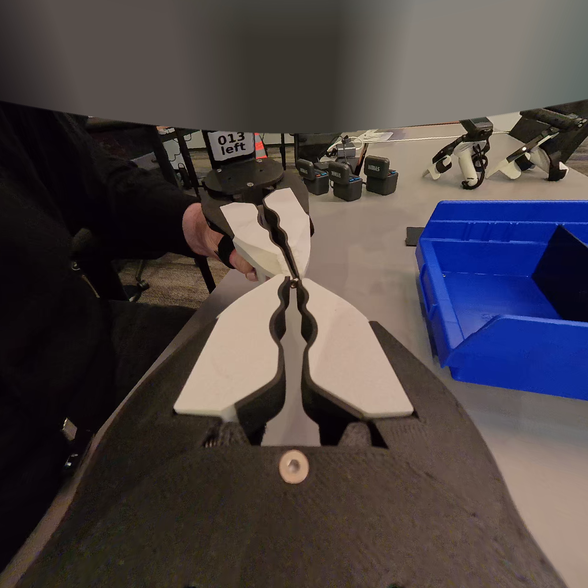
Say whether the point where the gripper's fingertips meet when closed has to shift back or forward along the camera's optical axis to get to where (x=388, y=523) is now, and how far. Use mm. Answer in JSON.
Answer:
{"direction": "back", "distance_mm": 102}

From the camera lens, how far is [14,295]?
0.603 feet

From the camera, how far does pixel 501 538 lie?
0.044 metres

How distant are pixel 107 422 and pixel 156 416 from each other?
249 mm

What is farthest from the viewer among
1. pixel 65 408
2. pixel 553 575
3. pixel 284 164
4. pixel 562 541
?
pixel 284 164

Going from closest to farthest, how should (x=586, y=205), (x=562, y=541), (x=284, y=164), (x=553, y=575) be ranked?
(x=553, y=575) → (x=562, y=541) → (x=586, y=205) → (x=284, y=164)

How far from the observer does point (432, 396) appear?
0.069m

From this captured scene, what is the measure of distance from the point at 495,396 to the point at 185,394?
0.275m

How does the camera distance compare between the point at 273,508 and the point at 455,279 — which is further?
the point at 455,279

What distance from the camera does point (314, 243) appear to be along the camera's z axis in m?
0.476

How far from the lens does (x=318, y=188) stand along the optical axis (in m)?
0.697

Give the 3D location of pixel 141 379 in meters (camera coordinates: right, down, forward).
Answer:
(-0.170, 0.095, 0.274)

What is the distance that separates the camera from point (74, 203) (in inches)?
12.56

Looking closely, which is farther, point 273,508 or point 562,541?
point 562,541

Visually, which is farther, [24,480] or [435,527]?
[24,480]

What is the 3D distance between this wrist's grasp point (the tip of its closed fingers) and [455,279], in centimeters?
31.1

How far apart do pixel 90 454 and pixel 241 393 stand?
251mm

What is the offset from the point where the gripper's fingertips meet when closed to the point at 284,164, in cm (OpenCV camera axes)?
(-7.9, -101.4, 180.8)

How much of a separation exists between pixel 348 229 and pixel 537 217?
11.08 inches

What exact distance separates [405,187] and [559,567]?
0.730 m

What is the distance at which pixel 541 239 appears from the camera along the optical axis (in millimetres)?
313

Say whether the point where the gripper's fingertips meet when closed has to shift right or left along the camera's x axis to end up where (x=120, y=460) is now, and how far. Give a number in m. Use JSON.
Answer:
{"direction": "left", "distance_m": 0.038}

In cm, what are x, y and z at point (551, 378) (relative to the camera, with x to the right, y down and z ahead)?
(21.1, 7.0, 20.3)

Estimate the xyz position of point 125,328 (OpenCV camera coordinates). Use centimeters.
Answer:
(-23.2, 4.7, 34.0)

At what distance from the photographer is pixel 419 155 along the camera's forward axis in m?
0.941

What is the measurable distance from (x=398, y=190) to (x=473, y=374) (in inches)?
23.18

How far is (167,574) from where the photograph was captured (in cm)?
3.8
